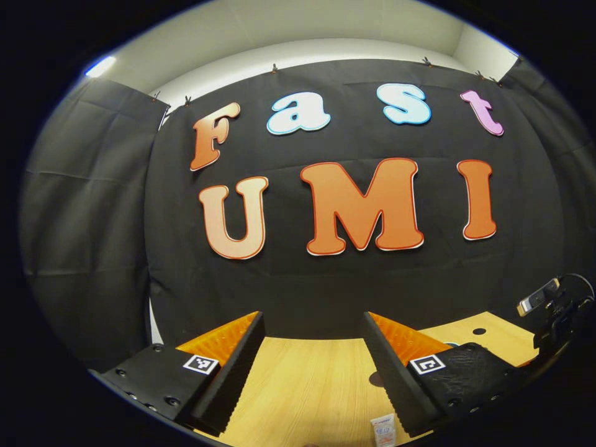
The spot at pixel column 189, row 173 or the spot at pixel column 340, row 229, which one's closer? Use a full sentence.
Weighing the spot at pixel column 340, row 229 against the spot at pixel column 189, row 173 for camera distance, the nearer is the spot at pixel column 340, row 229.
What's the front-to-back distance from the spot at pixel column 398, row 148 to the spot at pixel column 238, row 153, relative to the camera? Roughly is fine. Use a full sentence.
Compared with the spot at pixel column 398, row 148, the spot at pixel column 238, row 153 is farther from the lens by 12 centimetres.
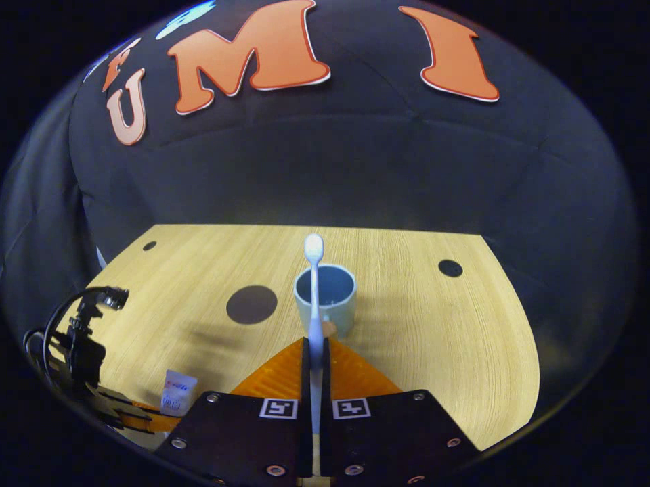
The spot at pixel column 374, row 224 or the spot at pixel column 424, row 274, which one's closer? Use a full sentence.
Weighing the spot at pixel column 424, row 274 against the spot at pixel column 374, row 224 for camera distance, the nearer is the spot at pixel column 424, row 274.
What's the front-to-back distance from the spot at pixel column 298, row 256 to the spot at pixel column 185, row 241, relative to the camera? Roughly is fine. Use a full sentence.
Compared with the spot at pixel column 298, row 256, the spot at pixel column 185, row 241 is farther from the lens by 8 centimetres.
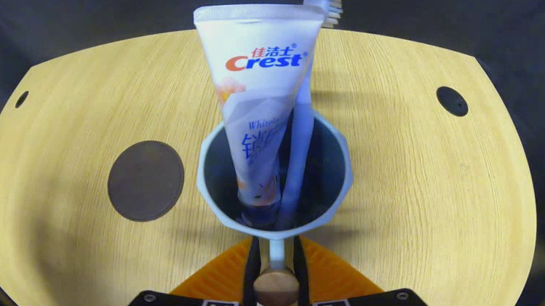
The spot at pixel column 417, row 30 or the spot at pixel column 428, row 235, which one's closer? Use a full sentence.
Weighing the spot at pixel column 428, row 235 against the spot at pixel column 417, row 30 for camera distance, the nearer is the spot at pixel column 428, row 235.
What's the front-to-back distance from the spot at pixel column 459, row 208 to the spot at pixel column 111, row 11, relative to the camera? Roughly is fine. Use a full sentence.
Compared with the spot at pixel column 459, row 208, the spot at pixel column 111, row 11 is farther from the lens by 5 centimetres.
